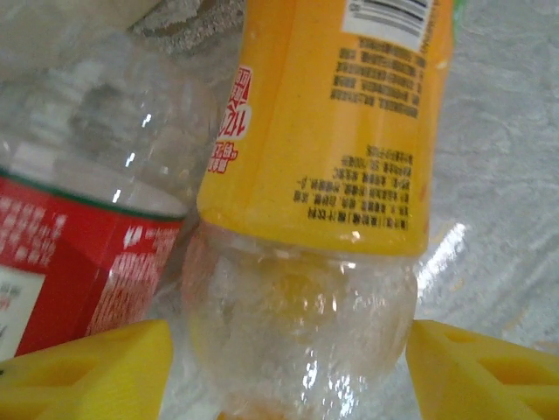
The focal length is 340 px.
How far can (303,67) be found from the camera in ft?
0.228

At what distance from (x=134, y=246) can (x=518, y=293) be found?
0.462 ft

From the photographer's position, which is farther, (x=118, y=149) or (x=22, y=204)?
(x=118, y=149)

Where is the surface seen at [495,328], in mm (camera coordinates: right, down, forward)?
(84, 47, 135)

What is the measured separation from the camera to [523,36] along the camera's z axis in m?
0.129

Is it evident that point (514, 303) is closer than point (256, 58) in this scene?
No

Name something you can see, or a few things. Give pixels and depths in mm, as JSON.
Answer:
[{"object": "red label", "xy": [70, 254], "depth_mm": 71}]

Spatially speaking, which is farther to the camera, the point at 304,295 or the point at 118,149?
the point at 118,149

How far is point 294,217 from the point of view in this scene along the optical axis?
69 mm

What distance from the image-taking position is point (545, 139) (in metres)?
0.131

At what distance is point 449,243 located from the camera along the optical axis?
13.2 cm

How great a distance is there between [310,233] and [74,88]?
0.368ft

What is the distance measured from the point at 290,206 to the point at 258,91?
2.6 cm

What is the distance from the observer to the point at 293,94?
7.0cm

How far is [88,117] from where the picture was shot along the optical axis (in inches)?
4.98

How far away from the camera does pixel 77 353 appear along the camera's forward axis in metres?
0.071

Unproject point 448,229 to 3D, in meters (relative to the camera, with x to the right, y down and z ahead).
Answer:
(0.064, 0.007, 0.132)
